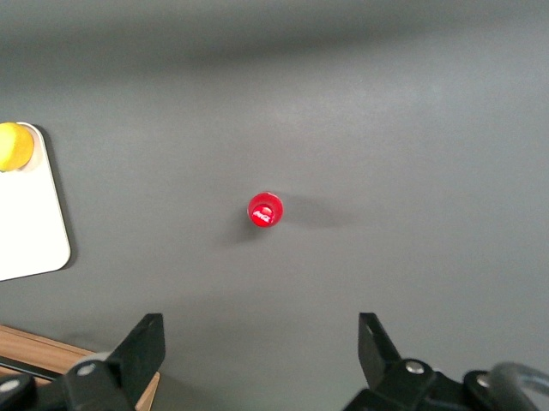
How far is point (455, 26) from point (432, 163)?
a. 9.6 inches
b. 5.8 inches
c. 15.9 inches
a.
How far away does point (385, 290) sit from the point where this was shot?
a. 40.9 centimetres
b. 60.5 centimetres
b.
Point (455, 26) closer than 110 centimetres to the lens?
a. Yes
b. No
a.
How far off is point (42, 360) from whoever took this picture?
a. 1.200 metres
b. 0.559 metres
b.
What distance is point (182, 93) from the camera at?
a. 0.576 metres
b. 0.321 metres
a.
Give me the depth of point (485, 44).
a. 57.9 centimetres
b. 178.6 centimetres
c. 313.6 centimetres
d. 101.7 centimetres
a.
